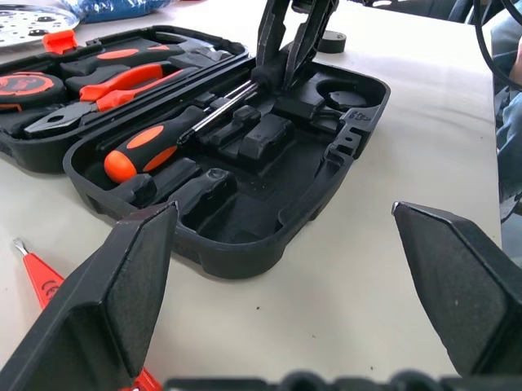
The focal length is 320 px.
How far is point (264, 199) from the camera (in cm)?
20.3
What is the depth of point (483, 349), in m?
0.065
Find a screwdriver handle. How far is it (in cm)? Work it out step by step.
Location: (142, 154)
Endpoints: (147, 128), (166, 159)
Apparent size = sqrt((166 - 147)**2 + (159 - 128)**2) = 36 px
Physical size ~ 2.3 cm
Distance from the camera = focal length * physical size / apparent size = 320 * 2.3 / 36 = 20.4 cm
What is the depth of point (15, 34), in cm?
38.7
